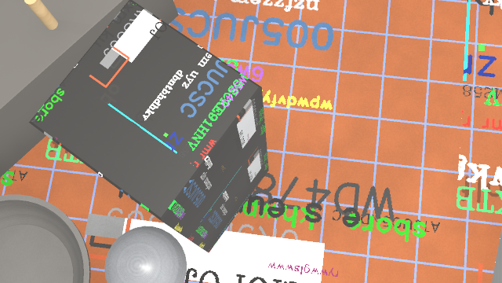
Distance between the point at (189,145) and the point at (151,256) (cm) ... 11.6 centimetres
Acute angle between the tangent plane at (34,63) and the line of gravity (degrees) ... 90°
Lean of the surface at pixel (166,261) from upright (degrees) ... 49°
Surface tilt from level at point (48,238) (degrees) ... 0°
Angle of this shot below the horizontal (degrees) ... 76°
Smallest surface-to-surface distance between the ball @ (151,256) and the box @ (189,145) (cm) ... 0.4 centimetres
